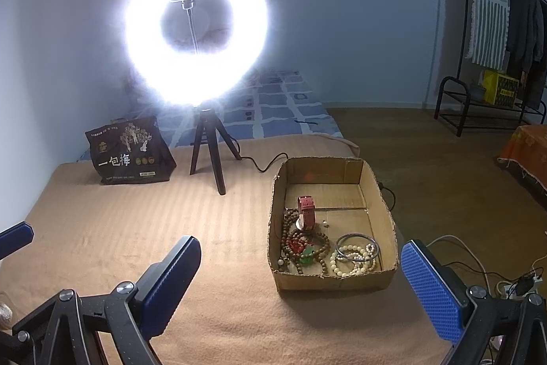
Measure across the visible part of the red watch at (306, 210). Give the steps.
Real size ≈ 5.5 cm
Endpoints: (306, 230), (307, 195)
Size in the image = sqrt((307 - 306)^2 + (230 - 195)^2) = 35 px
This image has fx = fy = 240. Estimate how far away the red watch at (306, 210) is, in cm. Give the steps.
Depth = focal length * real size / size in the image = 240 * 5.5 / 35 = 37.7 cm
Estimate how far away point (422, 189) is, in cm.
103.0
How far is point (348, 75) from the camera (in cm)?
173.9
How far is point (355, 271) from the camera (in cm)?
32.6
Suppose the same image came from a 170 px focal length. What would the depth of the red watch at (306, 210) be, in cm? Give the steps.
Depth = focal length * real size / size in the image = 170 * 5.5 / 35 = 26.7 cm
